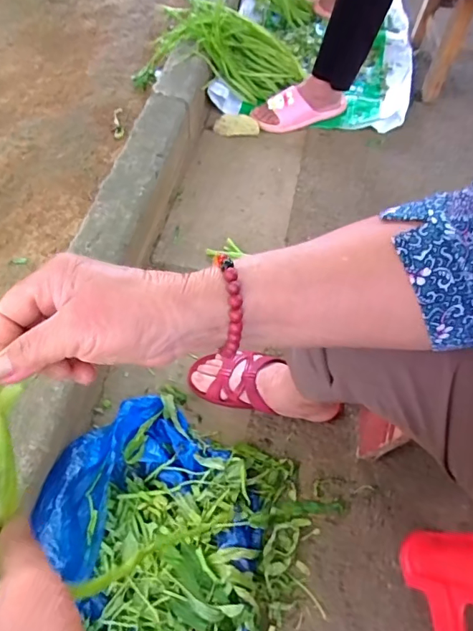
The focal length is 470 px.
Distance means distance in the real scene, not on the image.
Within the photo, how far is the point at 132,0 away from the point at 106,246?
0.965m

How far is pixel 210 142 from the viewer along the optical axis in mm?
1048

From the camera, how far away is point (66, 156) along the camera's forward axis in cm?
97.3

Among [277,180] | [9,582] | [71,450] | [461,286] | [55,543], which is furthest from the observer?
[277,180]

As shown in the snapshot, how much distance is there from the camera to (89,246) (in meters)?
0.737

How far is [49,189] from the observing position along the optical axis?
92.9 centimetres

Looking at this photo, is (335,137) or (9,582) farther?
(335,137)

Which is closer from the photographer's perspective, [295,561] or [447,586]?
[447,586]

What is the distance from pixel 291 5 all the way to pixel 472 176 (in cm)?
70.3

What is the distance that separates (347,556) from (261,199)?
65.5cm

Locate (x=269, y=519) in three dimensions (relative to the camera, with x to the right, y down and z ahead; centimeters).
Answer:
(4.4, 28.5, 69.1)

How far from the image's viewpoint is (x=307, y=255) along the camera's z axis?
28.1 cm

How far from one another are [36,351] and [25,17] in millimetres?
1392

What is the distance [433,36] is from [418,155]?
0.411 metres

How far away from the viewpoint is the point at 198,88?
0.990m

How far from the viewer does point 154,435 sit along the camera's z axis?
2.336ft

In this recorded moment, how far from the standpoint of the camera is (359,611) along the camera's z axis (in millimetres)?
657

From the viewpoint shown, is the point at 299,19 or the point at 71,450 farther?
the point at 299,19

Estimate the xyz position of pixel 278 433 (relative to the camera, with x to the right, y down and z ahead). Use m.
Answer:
(0.063, 0.182, 0.756)

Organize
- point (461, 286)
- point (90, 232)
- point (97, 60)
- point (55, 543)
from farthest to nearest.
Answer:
point (97, 60) > point (90, 232) > point (55, 543) > point (461, 286)

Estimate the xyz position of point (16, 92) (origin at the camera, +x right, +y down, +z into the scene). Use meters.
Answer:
(-0.551, -0.560, 1.079)

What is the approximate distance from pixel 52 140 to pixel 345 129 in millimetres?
679

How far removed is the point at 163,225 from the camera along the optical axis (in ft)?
3.043
